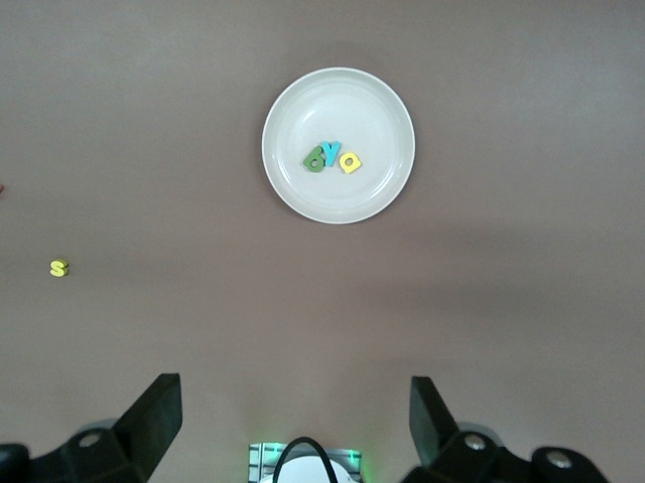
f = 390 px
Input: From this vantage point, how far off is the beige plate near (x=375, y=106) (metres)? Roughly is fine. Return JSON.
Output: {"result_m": 0.50}
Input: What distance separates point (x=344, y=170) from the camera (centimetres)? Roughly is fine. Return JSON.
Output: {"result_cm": 53}
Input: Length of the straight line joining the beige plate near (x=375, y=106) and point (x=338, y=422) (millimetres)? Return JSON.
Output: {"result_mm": 506}
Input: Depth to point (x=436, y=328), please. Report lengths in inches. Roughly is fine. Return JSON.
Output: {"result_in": 24}
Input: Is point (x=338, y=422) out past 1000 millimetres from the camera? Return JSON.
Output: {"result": false}
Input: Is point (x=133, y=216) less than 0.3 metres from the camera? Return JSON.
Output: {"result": false}
